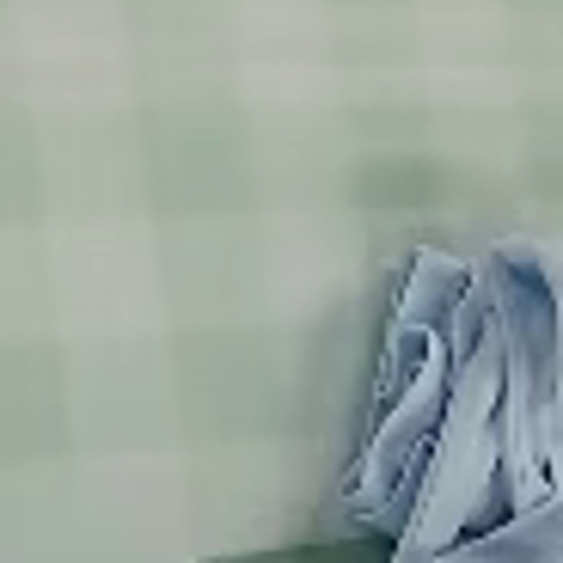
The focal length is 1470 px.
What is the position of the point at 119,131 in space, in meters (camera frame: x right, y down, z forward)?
(-0.054, -0.050, 0.495)

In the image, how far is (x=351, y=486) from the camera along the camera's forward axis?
1.637ft

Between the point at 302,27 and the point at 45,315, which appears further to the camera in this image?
the point at 302,27

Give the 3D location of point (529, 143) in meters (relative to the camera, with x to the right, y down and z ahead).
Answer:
(0.093, -0.051, 0.570)

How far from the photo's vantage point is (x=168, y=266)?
0.492 m

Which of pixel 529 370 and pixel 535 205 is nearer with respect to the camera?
pixel 529 370

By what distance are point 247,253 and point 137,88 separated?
6.7 cm

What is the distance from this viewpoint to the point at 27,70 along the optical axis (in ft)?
1.589

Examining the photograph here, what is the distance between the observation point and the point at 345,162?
531 millimetres

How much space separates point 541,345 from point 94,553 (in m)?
0.155

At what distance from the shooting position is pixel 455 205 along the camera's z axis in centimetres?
54.9

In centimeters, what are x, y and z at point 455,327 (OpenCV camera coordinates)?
(5.8, 1.6, 49.7)

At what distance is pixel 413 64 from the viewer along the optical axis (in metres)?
0.553

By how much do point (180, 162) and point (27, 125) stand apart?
2.13 inches

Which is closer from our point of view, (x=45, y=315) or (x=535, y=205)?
(x=45, y=315)

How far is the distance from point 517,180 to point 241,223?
11.7 cm

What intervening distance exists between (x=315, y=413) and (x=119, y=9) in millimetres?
152

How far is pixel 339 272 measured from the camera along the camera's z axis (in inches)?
20.52

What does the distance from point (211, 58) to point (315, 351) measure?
107 millimetres

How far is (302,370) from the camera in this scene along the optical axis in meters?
0.507

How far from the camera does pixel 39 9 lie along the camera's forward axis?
0.491 metres
